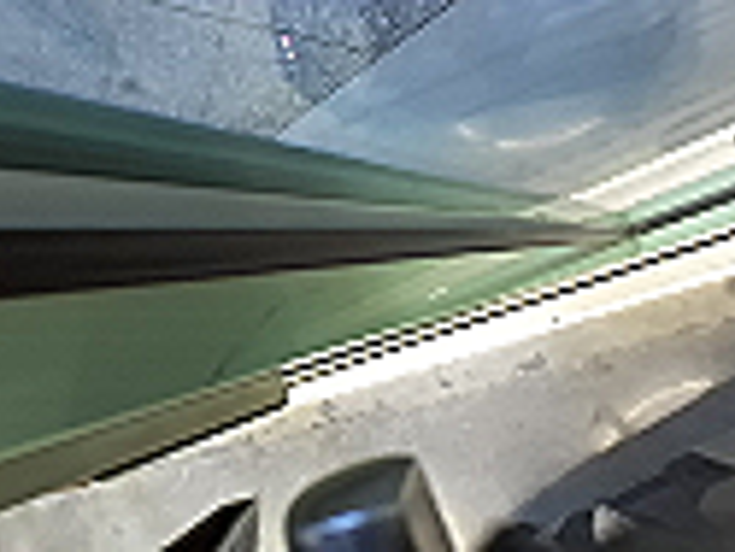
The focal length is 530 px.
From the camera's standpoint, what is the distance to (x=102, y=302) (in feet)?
0.449

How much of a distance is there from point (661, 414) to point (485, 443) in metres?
0.303

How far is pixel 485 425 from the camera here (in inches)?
39.54

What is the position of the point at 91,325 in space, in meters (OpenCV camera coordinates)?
(-0.074, 0.013, 0.141)

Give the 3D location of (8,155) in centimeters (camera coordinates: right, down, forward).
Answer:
(-8.0, -2.7, 11.7)

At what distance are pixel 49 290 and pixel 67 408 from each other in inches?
1.97

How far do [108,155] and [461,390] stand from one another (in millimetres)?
953

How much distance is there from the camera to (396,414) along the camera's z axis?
1113 millimetres

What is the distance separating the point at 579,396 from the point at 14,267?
923mm

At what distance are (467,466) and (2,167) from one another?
102.4 cm

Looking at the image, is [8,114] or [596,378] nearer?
[8,114]

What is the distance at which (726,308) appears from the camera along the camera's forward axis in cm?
77.1

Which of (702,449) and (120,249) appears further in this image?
(702,449)

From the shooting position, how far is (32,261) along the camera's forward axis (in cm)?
11.5

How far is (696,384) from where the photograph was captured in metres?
0.850

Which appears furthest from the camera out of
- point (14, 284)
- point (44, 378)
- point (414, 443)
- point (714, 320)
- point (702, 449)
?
point (414, 443)

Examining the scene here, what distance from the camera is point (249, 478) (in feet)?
4.527

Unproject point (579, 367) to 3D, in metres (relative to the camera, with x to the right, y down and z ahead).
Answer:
(0.352, 0.152, 0.892)

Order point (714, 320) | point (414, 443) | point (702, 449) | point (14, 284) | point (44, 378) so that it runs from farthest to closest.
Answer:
1. point (414, 443)
2. point (714, 320)
3. point (702, 449)
4. point (44, 378)
5. point (14, 284)

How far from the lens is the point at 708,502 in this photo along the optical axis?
606mm

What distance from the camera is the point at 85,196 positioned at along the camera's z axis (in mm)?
129

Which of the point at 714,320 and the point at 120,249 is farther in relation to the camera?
the point at 714,320

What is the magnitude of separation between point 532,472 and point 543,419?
0.372 ft
